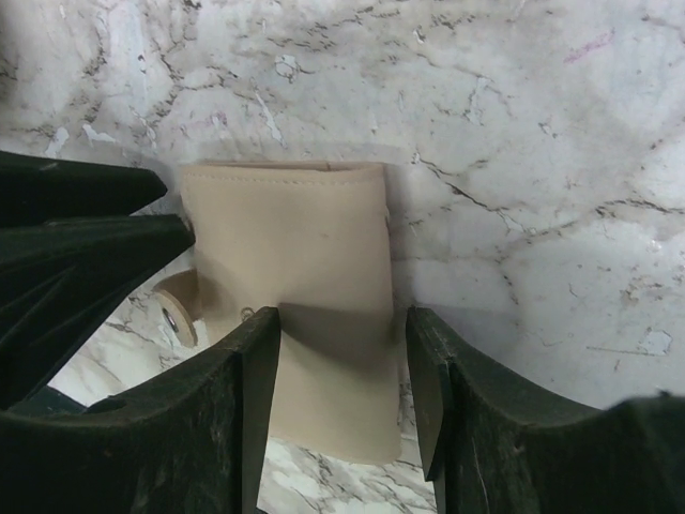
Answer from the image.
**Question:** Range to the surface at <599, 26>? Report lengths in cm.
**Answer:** 10.0 cm

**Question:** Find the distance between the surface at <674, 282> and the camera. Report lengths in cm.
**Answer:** 11.1 cm

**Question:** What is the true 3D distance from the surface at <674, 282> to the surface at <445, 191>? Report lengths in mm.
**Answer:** 63 mm

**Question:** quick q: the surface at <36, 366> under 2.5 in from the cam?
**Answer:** nope

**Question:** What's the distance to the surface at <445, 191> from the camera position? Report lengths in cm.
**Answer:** 13.1 cm

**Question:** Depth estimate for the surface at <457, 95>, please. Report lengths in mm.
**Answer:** 120 mm

